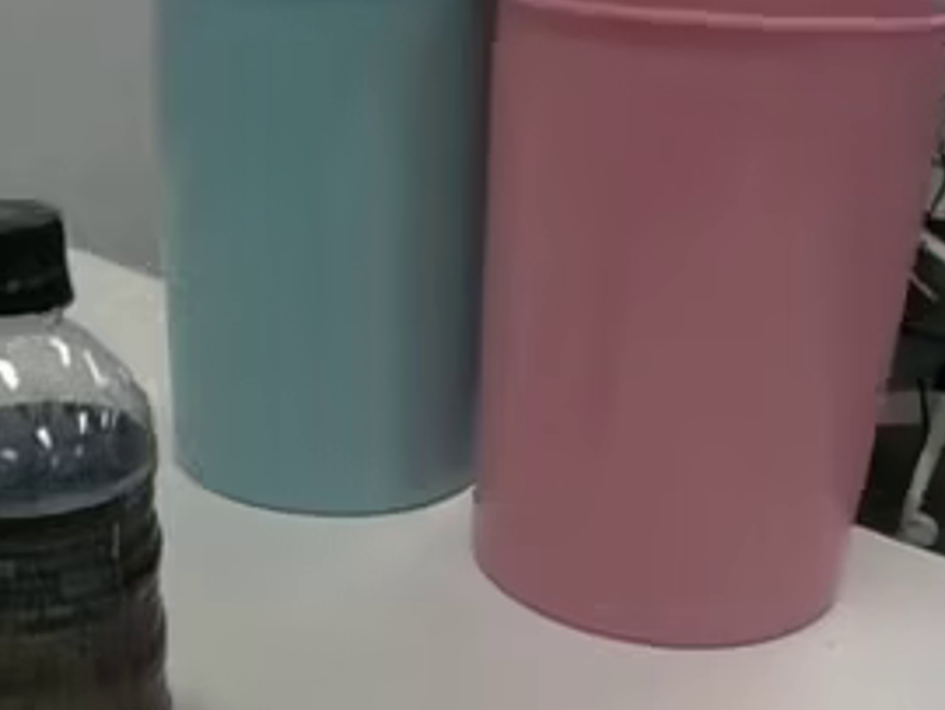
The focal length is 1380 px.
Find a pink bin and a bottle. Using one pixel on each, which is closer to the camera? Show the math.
Pink bin: pixel (701, 253), depth: about 43.7 cm
Bottle: pixel (22, 484), depth: about 32.7 cm
Depths: 32.7 < 43.7
Answer: bottle
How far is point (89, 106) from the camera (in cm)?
183.9
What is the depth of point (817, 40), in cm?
40.0
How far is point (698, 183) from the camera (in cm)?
42.7
